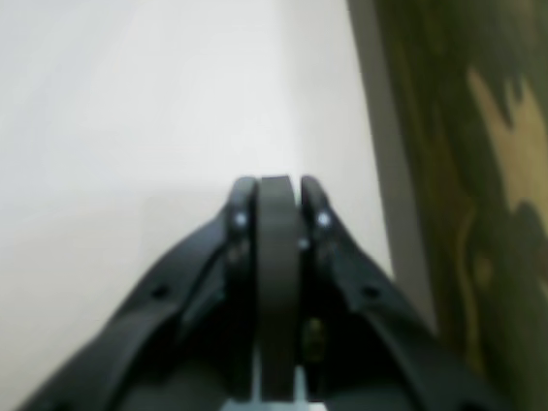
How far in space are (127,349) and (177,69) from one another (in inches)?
3.22

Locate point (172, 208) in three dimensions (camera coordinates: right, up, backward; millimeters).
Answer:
(-25, -1, -128)

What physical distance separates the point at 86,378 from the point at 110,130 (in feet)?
0.249

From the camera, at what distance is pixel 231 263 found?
0.093 metres

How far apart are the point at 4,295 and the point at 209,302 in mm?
62

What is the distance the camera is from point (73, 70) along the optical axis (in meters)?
0.131

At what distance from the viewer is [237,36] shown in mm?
136

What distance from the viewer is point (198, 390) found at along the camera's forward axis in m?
0.088

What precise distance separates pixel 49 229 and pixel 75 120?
27 millimetres

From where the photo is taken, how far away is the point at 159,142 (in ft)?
0.427

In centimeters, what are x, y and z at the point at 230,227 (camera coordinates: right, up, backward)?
(-0.8, -0.4, -9.8)

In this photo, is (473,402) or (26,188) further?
(26,188)

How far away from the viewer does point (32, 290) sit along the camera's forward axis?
0.396ft

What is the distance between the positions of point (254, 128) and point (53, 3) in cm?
5.8

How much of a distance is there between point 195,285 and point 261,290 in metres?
0.013

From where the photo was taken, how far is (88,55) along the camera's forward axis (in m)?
0.132

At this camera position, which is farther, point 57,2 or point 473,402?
point 57,2

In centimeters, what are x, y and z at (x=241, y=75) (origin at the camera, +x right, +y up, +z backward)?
(-0.8, 3.3, -13.5)

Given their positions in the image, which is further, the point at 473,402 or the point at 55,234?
the point at 55,234

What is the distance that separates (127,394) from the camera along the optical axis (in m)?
0.066

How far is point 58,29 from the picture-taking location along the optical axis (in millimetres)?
132
